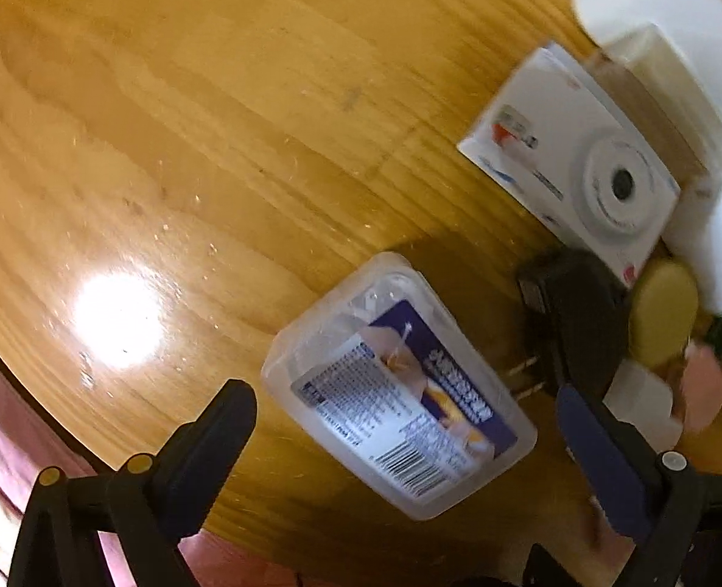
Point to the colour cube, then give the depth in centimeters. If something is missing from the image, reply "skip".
skip
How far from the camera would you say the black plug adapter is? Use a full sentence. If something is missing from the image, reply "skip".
The distance between the lens and the black plug adapter is 12.5 centimeters.
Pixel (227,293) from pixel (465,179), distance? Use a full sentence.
In the real scene, pixel (227,293) and pixel (465,179) are separated by 10.0 centimeters, point to point.
